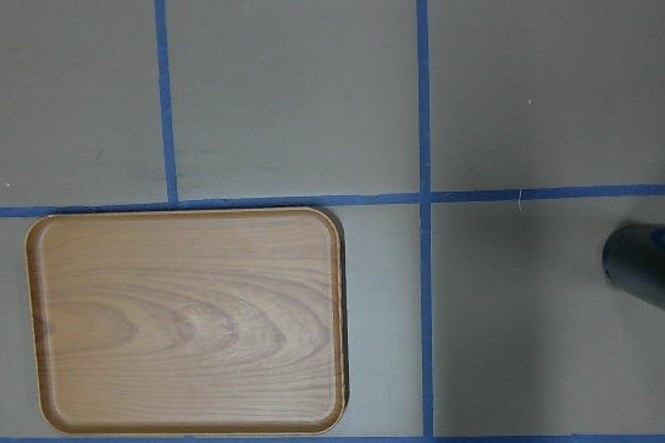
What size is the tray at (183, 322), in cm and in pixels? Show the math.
Physical size ≈ 30.9 cm
Edges: (34, 327), (341, 319)
Size in the image = sqrt((341 - 34)^2 + (327 - 319)^2) = 307 px
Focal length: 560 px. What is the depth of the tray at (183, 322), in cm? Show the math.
Depth = focal length * physical size / size in the image = 560 * 30.9 / 307 = 56.4 cm
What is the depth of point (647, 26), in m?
0.50
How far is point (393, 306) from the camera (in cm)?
54.4
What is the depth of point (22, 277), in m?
0.56
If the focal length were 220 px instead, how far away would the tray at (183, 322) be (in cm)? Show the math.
Depth = focal length * physical size / size in the image = 220 * 30.9 / 307 = 22.1 cm
